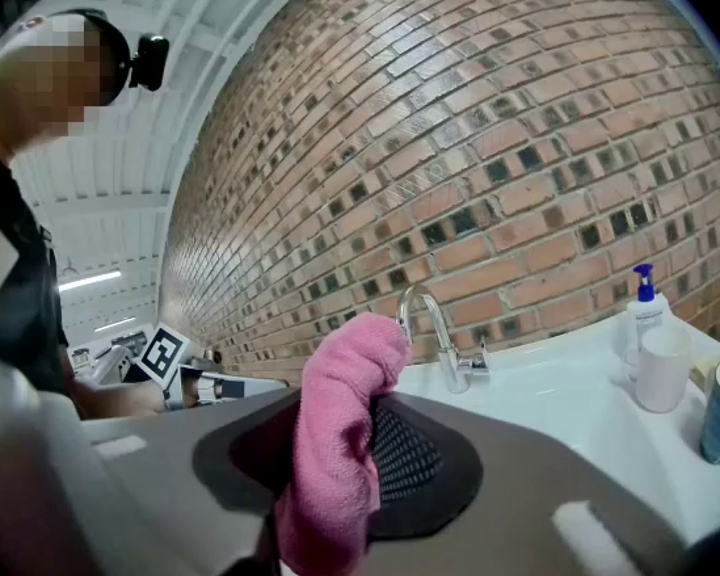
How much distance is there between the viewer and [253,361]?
0.983m

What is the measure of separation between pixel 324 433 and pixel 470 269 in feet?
1.397

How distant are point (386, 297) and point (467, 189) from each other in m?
0.309

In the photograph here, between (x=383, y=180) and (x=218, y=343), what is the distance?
1.539 meters

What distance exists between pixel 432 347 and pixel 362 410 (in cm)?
44.1

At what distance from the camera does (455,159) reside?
14.21 inches

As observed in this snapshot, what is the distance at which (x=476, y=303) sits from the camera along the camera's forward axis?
16.02 inches

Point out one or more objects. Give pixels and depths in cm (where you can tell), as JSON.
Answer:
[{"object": "cloth", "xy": [331, 471]}, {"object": "faucet", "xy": [451, 368], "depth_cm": 38.0}]

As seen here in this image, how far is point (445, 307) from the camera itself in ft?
1.450

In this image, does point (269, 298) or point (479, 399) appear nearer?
point (479, 399)

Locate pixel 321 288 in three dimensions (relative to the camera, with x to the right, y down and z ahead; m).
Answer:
(-0.118, 0.000, 0.612)

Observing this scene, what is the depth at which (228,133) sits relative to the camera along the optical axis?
0.720 meters

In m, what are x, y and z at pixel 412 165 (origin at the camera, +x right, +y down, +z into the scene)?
(0.122, -0.275, 0.408)

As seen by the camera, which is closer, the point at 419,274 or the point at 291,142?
the point at 419,274

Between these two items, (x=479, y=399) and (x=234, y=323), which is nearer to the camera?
(x=479, y=399)

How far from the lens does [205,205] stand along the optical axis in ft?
3.139

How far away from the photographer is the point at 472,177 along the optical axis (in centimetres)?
35.4

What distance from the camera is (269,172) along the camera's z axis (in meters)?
0.629
